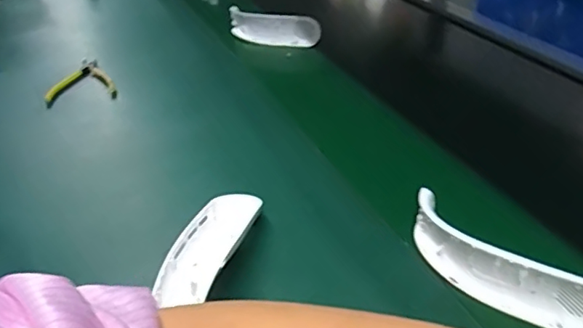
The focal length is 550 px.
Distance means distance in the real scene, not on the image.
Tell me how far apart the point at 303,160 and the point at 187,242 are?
56.9 cm

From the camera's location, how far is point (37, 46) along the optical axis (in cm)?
102.3

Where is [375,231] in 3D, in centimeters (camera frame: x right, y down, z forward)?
(16.7, 13.6, 109.2)

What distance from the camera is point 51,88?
2.765ft

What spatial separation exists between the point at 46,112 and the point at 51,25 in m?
0.401

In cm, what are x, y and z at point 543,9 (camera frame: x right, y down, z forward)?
(86.7, -53.4, 188.4)

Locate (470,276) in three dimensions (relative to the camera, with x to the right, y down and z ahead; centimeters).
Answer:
(15.8, 9.9, 48.1)

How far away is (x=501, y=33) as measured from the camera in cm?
172.2

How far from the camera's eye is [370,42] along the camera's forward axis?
2059 millimetres

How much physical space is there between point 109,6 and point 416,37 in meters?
1.142

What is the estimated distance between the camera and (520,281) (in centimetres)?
45.4

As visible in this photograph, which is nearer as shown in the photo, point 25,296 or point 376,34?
point 25,296

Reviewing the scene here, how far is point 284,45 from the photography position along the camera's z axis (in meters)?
0.954

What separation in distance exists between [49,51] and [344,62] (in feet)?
4.075

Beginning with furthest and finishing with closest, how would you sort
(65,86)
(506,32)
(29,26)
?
(506,32)
(29,26)
(65,86)

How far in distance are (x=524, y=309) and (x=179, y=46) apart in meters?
0.839

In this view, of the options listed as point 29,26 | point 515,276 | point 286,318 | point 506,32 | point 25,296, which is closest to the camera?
point 25,296

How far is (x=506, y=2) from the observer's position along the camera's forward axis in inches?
77.43

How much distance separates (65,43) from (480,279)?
2.821 feet

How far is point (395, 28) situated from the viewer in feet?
6.629

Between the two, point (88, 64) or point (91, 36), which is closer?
point (88, 64)

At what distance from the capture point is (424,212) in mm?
513

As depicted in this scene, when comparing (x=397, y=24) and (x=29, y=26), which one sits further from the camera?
(x=397, y=24)
